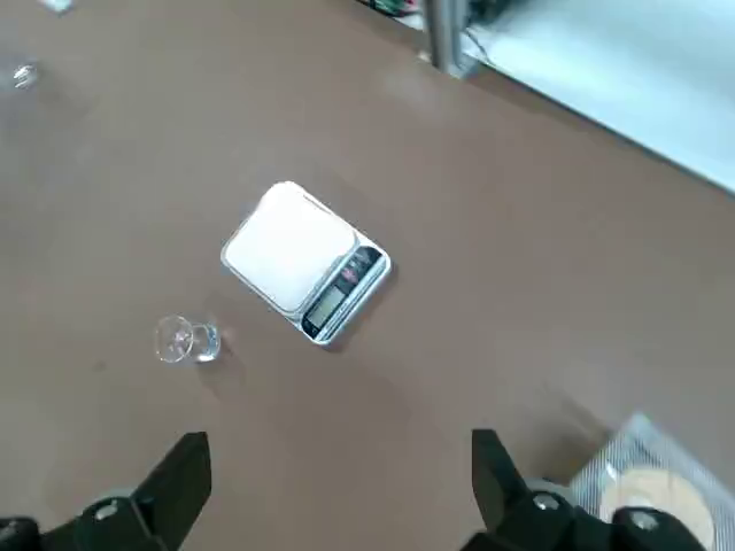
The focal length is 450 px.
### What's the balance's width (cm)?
~19.6 centimeters

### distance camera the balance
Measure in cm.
~57.4 centimeters

